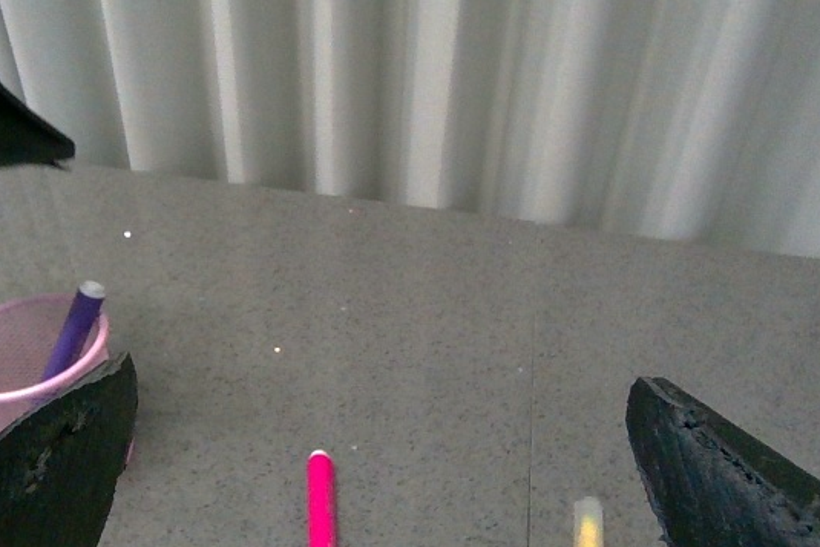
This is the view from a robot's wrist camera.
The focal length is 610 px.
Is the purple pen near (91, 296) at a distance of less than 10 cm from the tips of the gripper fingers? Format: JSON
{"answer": false}

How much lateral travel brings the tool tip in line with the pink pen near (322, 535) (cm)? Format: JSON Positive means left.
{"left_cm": 1.5}

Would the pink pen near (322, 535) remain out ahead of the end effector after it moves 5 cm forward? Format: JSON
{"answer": true}

